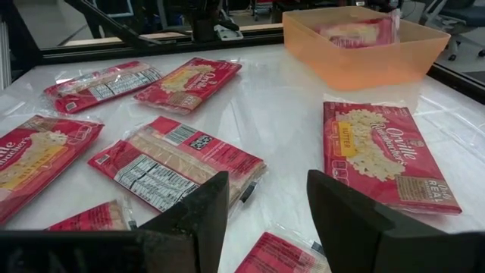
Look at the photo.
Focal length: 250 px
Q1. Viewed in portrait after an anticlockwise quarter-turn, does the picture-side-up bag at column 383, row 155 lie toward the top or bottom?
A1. top

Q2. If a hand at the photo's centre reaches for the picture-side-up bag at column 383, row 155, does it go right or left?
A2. right

